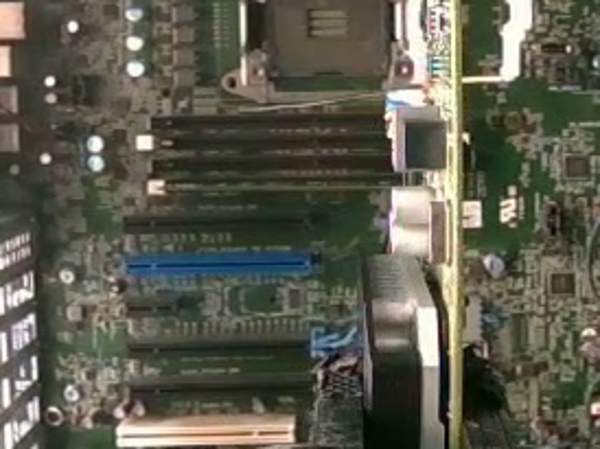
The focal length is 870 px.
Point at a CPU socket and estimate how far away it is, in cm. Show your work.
Position in the image: (314, 7)
Opposite edges: (239, 26), (392, 18)
Apparent size = √((392 − 239)² + (26 − 18)²) = 153 px
Actual size ≈ 7.4 cm
Depth = focal length × actual size / apparent size = 870 × 7.4 / 153 = 42.1 cm
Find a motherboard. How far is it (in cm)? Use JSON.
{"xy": [198, 108], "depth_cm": 42.0}
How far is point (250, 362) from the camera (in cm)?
42.5
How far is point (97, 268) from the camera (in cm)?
42.2
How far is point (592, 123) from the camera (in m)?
0.427
